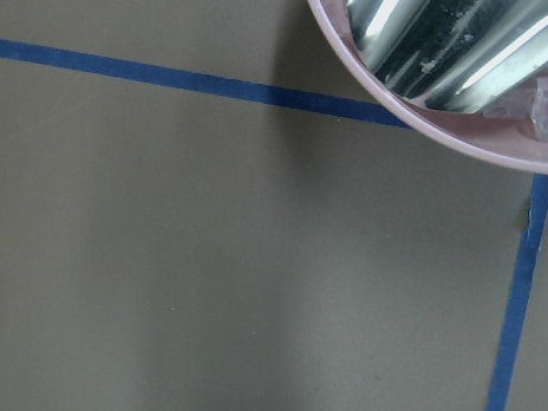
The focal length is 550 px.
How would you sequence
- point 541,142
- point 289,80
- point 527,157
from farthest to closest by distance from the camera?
1. point 289,80
2. point 541,142
3. point 527,157

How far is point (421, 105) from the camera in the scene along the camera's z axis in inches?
8.98

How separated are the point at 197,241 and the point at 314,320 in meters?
0.077

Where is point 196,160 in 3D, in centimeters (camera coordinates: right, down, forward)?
(-4.2, -2.5, 29.7)

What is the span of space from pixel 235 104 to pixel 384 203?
0.096 metres

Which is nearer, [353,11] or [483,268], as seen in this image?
[353,11]

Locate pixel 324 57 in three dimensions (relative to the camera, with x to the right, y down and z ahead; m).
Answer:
(0.027, -0.078, 0.286)

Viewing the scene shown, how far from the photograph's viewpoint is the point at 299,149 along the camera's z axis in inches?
11.48

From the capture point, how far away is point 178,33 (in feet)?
0.953

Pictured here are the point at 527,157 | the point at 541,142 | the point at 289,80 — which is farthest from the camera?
the point at 289,80

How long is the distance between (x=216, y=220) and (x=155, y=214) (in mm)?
34

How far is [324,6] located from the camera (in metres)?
0.194

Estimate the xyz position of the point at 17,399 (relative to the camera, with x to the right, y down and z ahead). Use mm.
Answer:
(-148, 112, 318)

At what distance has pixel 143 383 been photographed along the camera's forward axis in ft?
1.021

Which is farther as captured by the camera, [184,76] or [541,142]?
[184,76]

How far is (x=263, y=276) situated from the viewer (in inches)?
11.81

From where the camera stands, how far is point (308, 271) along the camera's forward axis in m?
0.298

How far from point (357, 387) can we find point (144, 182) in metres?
0.161

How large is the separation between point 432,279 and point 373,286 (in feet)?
0.102

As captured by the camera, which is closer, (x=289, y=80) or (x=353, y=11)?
(x=353, y=11)

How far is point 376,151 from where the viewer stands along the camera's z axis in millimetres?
288

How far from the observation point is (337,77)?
286mm

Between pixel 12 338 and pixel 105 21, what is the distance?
18.7 centimetres
